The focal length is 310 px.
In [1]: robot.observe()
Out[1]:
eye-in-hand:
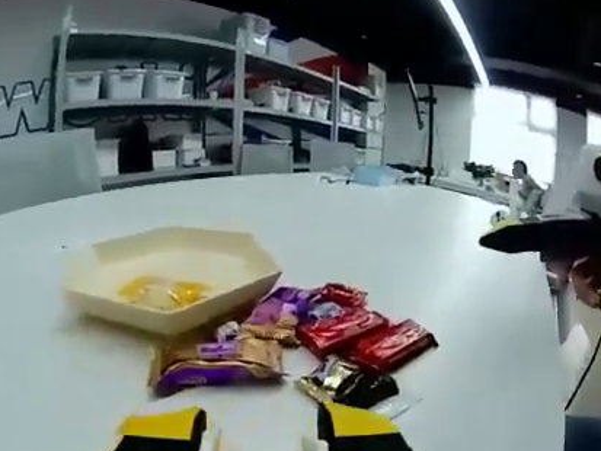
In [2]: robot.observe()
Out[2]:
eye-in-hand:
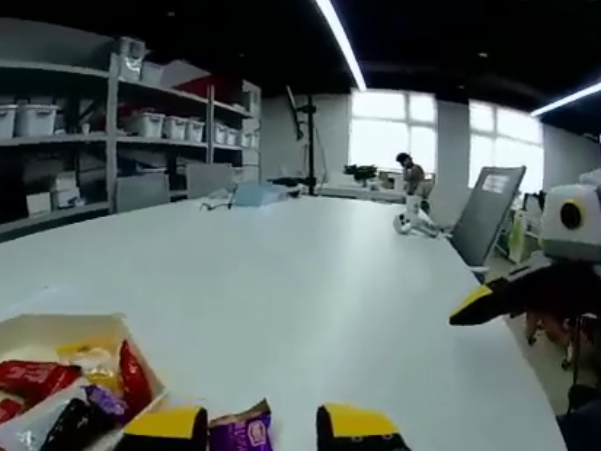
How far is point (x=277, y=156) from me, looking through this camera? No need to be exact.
about 563 cm
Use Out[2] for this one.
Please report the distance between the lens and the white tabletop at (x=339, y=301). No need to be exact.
about 35 cm
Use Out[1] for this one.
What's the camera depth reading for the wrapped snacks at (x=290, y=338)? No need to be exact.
about 21 cm
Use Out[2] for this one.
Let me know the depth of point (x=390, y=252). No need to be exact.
about 60 cm
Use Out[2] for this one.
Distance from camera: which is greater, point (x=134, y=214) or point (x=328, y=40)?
point (x=328, y=40)
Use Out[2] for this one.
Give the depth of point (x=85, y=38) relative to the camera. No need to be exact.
about 214 cm
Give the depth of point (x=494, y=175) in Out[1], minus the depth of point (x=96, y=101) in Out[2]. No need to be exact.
84 cm
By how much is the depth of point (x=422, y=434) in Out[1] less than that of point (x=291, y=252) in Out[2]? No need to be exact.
43 cm
